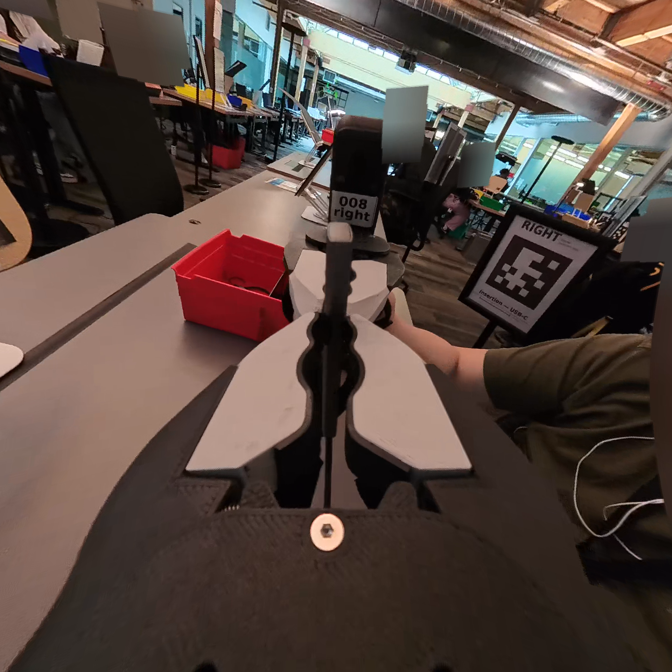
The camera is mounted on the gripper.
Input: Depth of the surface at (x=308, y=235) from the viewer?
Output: around 227 millimetres
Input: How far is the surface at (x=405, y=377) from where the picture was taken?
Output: around 89 millimetres
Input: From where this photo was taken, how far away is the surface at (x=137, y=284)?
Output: around 531 millimetres
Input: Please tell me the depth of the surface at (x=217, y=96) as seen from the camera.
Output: around 3600 millimetres
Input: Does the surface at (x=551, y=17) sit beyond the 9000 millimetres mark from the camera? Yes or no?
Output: no
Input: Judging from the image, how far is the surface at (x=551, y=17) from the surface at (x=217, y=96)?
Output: around 4949 millimetres
